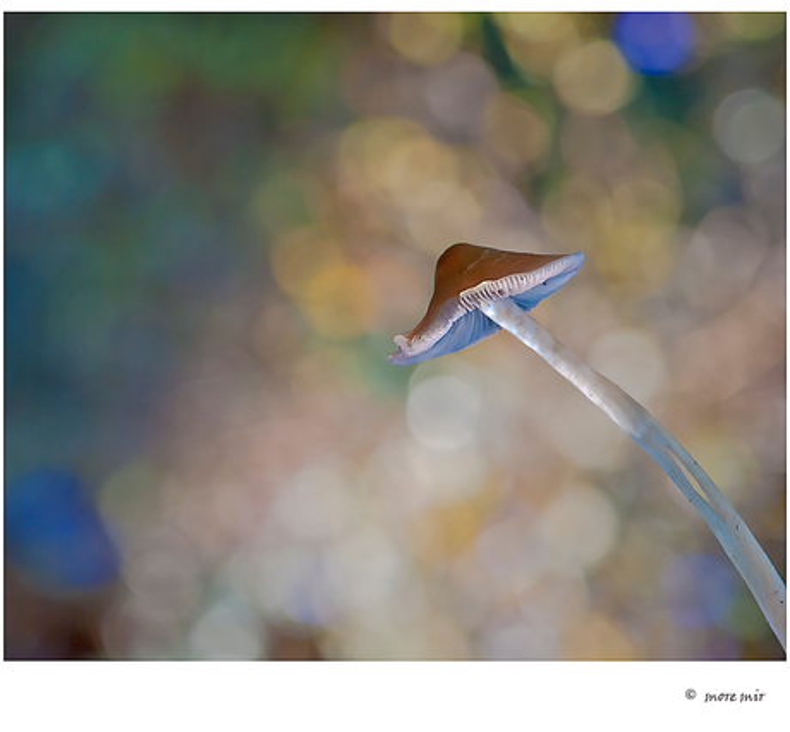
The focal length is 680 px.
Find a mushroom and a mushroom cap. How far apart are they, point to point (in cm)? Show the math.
Mushroom: at (505, 306), depth ≈ 7.2 cm
Mushroom cap: at (476, 289), depth ≈ 7.0 cm
Difference in the image plane ≈ 0.4 cm
Depth difference = 7.2 - 7.0 = 0.2 cm
Distance = sqrt(difference in the image plane^2 + depth difference^2) = sqrt(0.4^2 + 0.2^2) = 0.4 cm
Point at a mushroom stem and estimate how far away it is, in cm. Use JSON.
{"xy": [663, 457], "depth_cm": 6.8}
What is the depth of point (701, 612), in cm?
10.7
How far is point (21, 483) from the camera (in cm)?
10.8
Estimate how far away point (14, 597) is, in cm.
10.7
